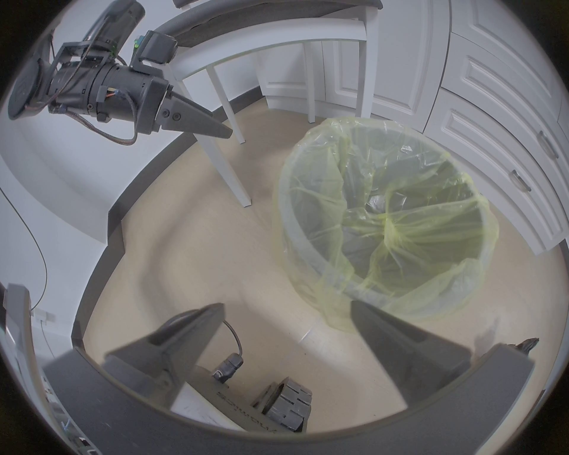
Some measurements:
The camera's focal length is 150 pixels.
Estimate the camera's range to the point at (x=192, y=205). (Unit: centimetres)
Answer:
50.3 centimetres.
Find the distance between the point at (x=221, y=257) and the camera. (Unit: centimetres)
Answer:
Around 38.8 centimetres.
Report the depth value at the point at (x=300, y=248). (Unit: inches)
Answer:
Depth: 4.5 inches.
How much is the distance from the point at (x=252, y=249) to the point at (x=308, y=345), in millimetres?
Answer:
255 millimetres
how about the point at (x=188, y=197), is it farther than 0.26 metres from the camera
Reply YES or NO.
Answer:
YES
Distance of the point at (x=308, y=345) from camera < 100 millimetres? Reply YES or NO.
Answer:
NO
